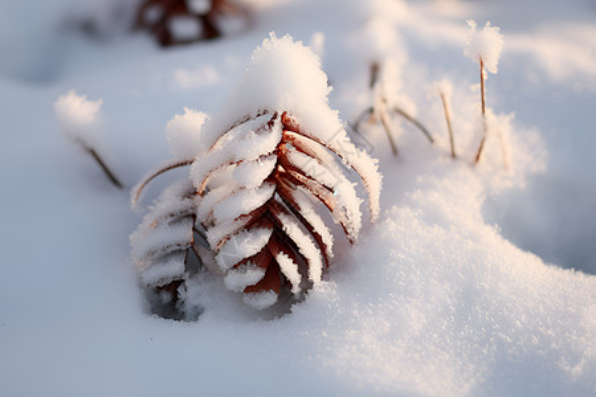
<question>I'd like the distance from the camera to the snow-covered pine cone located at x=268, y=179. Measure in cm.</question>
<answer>19.3 centimetres from the camera.</answer>
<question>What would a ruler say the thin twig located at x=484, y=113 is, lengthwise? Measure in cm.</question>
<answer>That's around 3.5 centimetres.</answer>
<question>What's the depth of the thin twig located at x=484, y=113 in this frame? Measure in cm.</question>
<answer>The camera is 23.0 centimetres from the thin twig located at x=484, y=113.</answer>
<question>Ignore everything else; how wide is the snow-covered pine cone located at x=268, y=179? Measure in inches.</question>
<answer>That'd be about 2.3 inches.</answer>
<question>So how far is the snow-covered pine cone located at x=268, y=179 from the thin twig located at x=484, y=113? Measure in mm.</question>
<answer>Around 82 millimetres.</answer>
